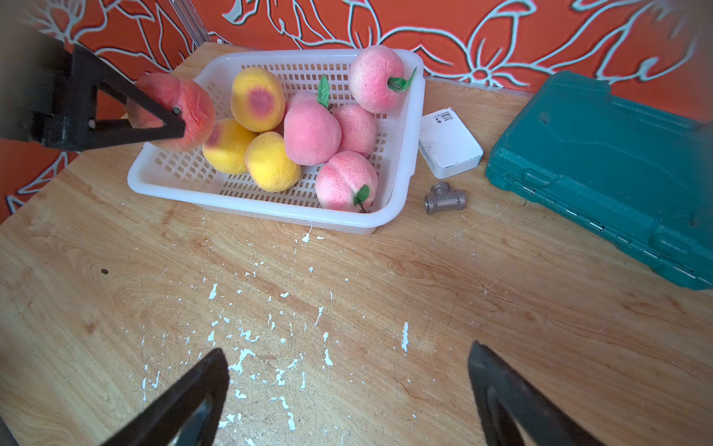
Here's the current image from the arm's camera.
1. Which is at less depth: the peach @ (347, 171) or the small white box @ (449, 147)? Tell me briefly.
Should be the peach.
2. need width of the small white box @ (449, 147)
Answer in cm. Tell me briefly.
About 7.6 cm across.
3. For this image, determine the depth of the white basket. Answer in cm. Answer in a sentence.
That's 36.2 cm.
